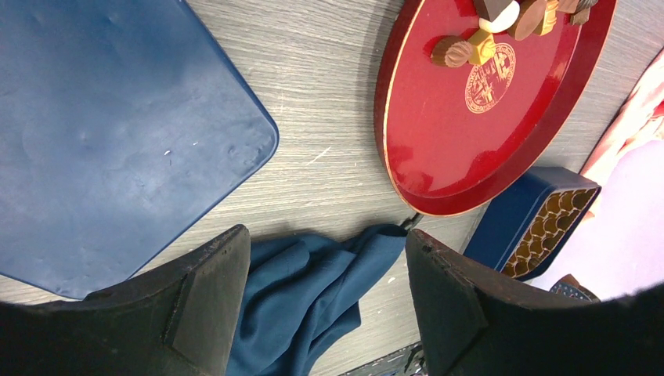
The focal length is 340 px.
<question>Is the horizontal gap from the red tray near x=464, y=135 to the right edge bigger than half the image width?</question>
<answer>no</answer>
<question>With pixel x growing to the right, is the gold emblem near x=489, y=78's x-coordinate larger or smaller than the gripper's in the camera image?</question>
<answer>larger</answer>
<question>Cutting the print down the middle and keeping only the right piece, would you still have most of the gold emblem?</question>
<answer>yes</answer>
